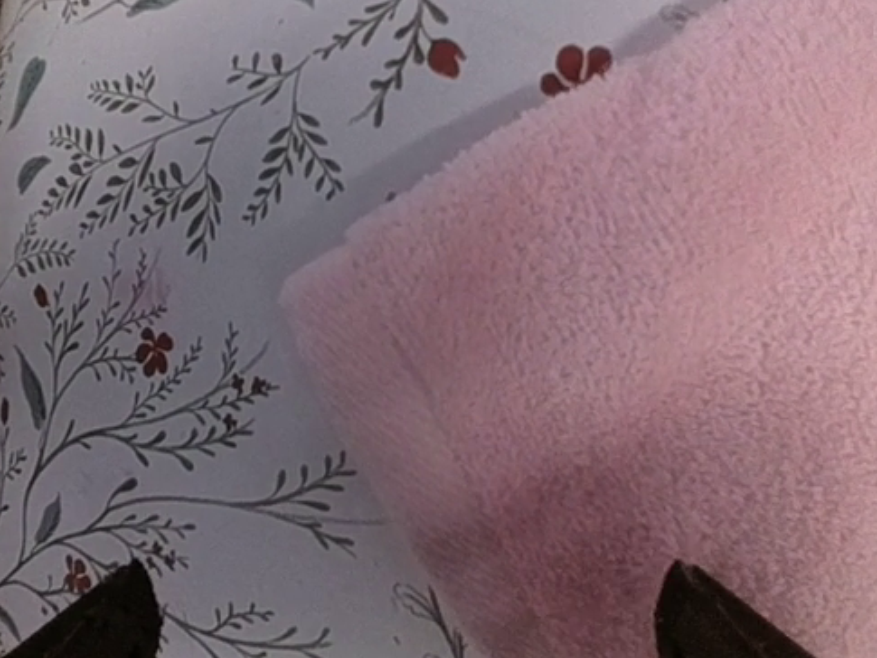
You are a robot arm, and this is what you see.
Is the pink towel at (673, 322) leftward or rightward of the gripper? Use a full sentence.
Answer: To line up with the pink towel at (673, 322), the gripper must shift right.
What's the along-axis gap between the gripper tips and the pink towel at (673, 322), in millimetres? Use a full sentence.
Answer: Along the gripper's pointing direction, the pink towel at (673, 322) lies ahead of the fingertips by 30 millimetres.
